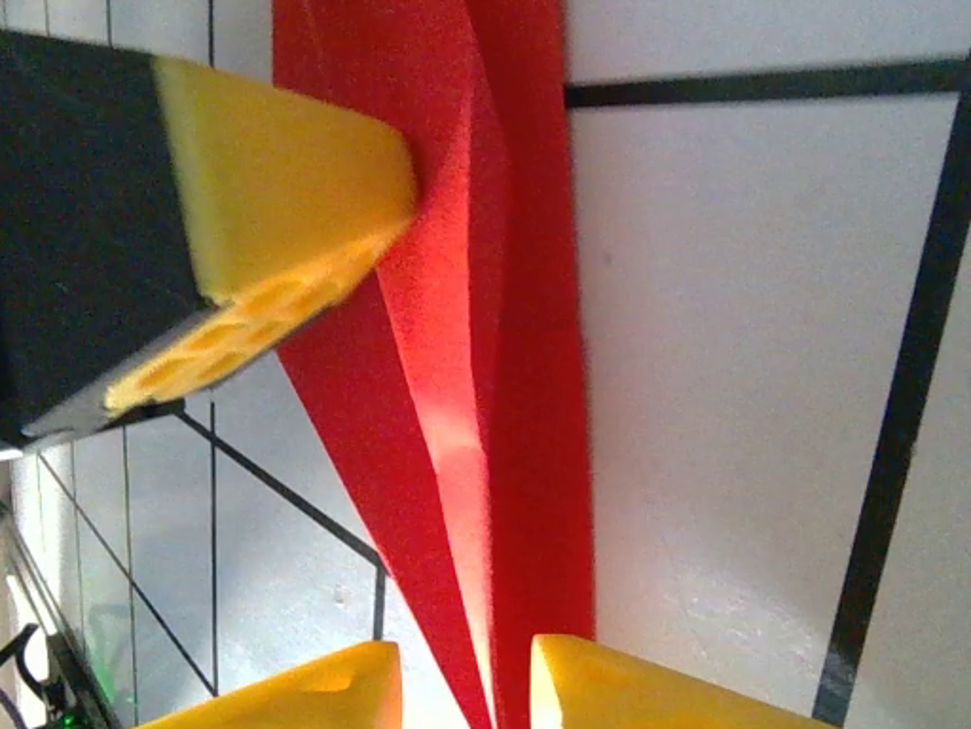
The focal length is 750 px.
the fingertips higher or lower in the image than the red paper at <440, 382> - Lower.
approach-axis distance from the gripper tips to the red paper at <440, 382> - 47 mm.
